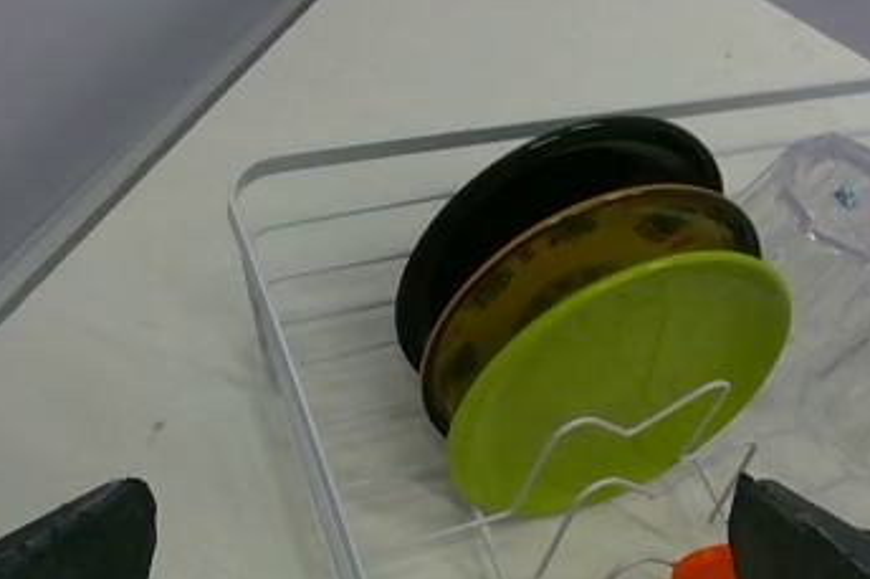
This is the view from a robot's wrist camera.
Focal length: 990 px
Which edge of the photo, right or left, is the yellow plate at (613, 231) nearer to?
right
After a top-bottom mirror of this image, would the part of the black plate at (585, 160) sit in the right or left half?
right
